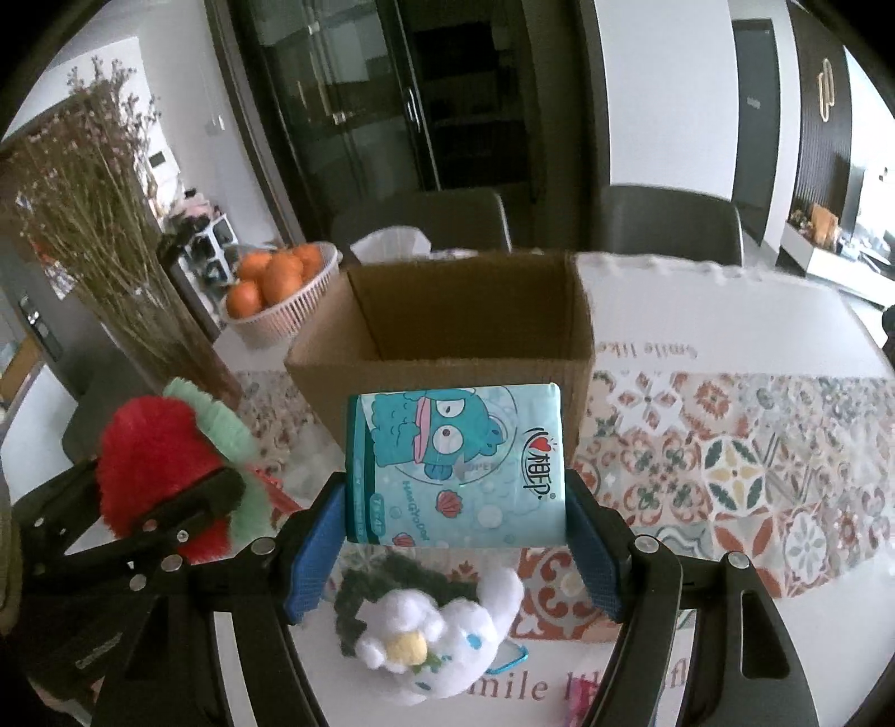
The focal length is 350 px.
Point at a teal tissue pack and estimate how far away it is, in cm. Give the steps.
Pixel: (456, 462)
Edge pixels: (450, 389), (459, 547)
Span in the image = √((459 − 450)² + (547 − 389)²) = 158 px
True span ≈ 4.9 cm
Depth = focal length × true span ÷ span in the image = 350 × 4.9 ÷ 158 = 10.9 cm
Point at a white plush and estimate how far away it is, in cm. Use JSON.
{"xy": [442, 632], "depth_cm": 17.7}
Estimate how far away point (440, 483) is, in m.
0.100
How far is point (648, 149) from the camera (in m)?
0.942
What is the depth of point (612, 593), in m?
0.064
